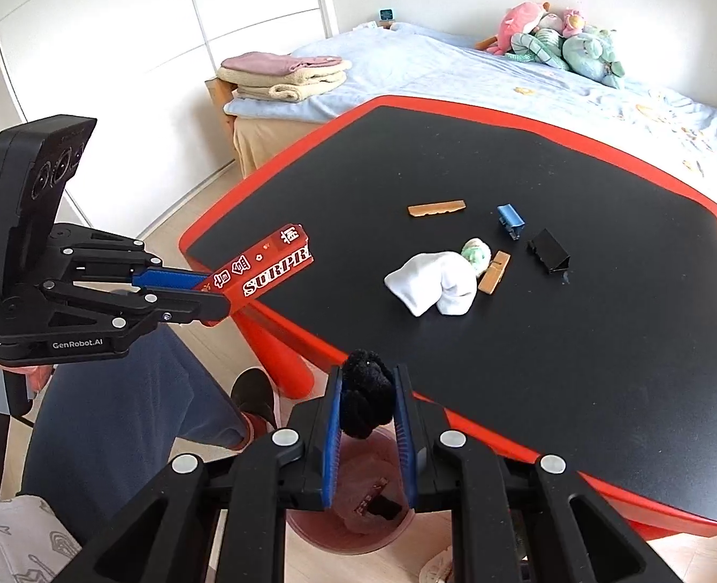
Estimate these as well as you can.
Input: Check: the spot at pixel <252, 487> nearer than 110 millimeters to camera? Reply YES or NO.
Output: YES
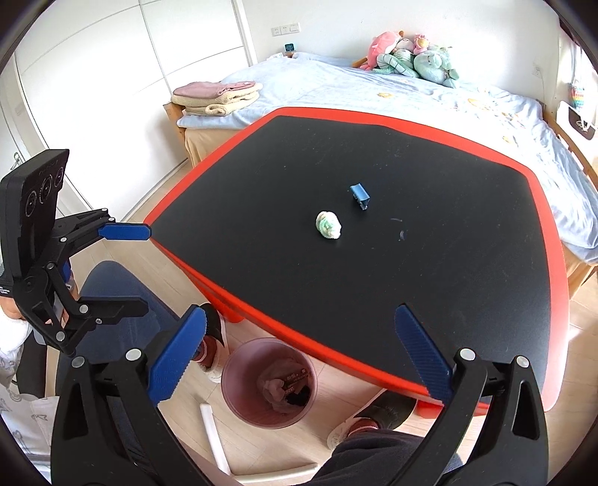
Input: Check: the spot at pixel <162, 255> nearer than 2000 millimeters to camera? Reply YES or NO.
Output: YES
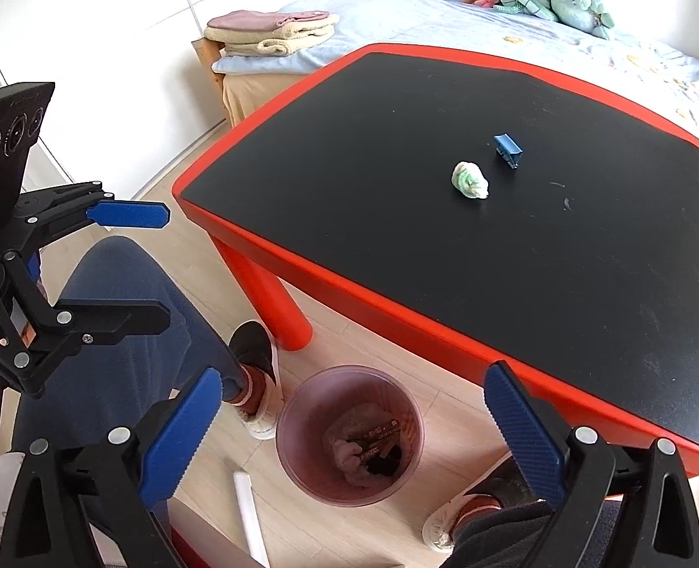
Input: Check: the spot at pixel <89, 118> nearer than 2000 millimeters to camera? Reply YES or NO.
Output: YES
